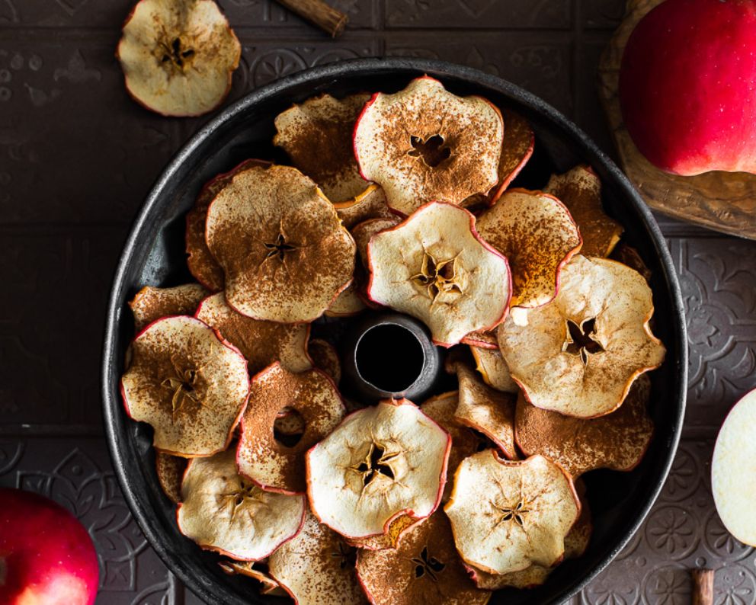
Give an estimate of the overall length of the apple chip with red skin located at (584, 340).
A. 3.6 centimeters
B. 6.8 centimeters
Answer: B
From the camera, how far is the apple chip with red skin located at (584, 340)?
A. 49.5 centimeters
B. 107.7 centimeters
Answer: A
